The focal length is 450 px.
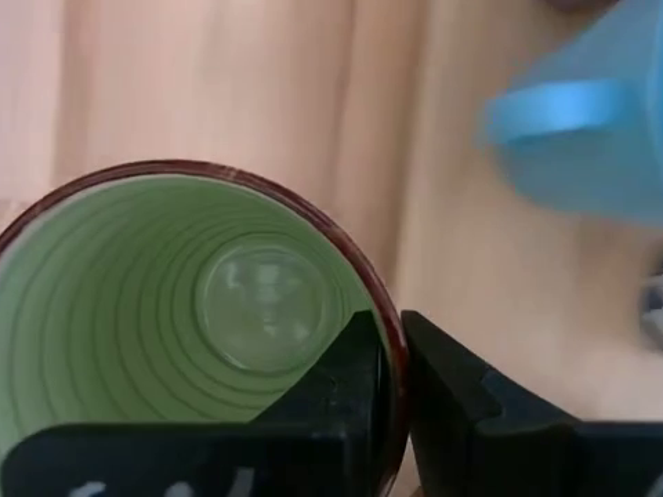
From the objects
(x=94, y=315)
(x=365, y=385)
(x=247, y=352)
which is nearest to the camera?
(x=365, y=385)

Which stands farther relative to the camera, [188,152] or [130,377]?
[188,152]

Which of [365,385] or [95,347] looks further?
[95,347]

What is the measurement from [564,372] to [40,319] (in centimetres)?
24.3

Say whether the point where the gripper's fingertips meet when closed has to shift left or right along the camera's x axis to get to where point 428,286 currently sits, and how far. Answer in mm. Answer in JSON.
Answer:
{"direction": "right", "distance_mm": 33}

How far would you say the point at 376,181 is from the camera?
249 millimetres

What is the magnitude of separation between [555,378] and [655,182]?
0.467 ft

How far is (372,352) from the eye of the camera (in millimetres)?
80

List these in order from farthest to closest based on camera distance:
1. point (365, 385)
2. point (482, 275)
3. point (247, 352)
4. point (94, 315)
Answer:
point (482, 275) > point (247, 352) > point (94, 315) > point (365, 385)

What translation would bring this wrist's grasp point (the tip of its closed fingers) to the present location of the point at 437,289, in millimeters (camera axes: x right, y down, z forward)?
(38, 1, 110)

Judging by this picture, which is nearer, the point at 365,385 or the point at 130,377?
the point at 365,385

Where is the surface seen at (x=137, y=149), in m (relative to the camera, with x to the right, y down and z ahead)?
(-0.096, -0.049, 0.225)

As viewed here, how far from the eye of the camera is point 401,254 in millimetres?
216

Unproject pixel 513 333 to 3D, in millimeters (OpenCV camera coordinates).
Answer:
(96, 45, 230)

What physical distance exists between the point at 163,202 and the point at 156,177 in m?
0.020

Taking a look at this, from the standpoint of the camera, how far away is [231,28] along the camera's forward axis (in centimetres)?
22.8

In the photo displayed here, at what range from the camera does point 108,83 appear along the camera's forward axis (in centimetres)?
22.0

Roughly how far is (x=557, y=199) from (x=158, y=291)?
0.166 metres

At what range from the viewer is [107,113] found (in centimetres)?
22.1

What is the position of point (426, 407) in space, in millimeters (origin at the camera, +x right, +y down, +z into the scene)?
(18, 29, 81)

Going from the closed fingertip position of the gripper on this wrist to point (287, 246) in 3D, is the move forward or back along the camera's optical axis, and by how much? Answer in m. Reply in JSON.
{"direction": "forward", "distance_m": 0.050}

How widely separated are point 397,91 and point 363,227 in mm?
77

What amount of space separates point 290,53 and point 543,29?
12.7 centimetres

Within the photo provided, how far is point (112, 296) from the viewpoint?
0.126 m

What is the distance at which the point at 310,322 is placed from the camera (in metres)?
0.162

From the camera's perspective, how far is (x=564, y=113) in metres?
0.133

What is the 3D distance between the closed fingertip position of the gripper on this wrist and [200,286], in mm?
76
